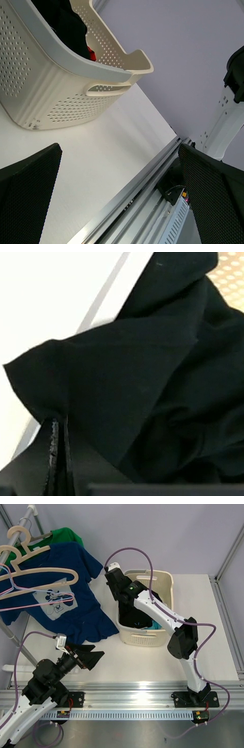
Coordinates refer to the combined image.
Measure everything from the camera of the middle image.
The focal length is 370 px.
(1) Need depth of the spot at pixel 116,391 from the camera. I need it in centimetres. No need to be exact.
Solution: Approximately 16 centimetres.
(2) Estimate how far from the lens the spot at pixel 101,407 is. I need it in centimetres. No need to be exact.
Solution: Approximately 15 centimetres.
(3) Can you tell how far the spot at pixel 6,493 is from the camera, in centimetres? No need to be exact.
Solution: Approximately 3 centimetres.
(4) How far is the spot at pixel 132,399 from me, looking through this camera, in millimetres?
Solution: Approximately 161 millimetres.
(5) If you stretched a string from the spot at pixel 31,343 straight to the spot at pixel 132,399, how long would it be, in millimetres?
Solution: Approximately 207 millimetres.
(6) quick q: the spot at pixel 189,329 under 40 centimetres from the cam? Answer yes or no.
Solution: Yes.
